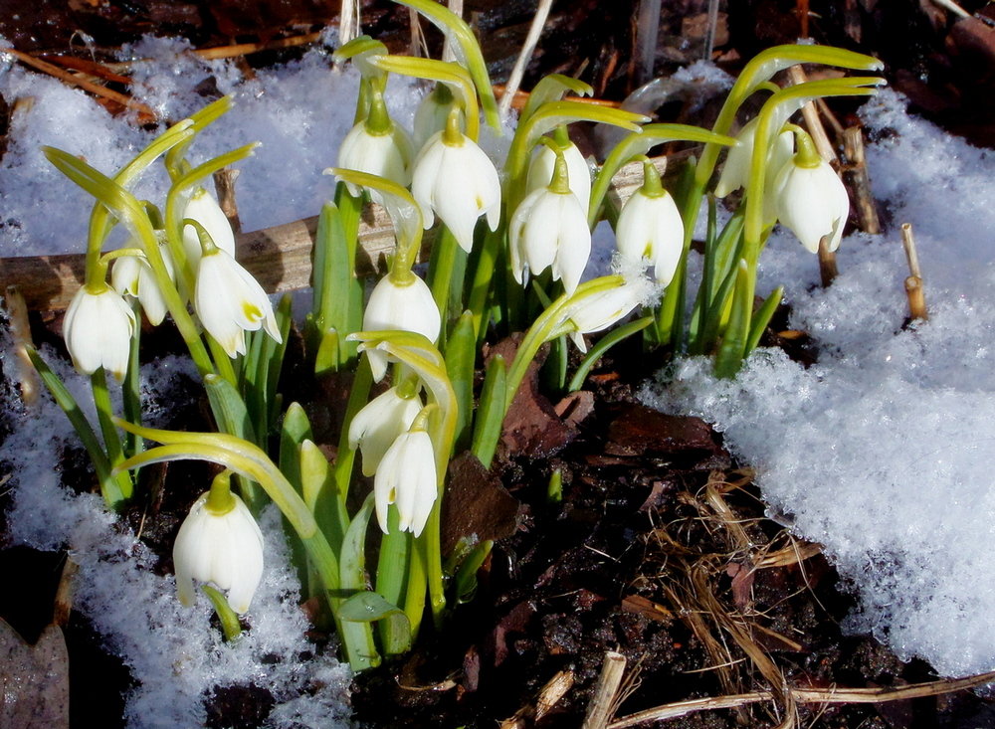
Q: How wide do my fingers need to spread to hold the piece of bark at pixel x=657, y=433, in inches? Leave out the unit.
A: 0.4
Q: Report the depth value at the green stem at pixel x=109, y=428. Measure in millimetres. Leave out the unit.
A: 337
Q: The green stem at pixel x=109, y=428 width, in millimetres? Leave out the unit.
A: 4
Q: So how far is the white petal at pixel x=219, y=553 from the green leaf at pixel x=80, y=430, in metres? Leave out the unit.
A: 0.077
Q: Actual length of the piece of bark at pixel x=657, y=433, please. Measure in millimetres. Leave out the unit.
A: 27
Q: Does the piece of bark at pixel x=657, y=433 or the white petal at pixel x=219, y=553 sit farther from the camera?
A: piece of bark
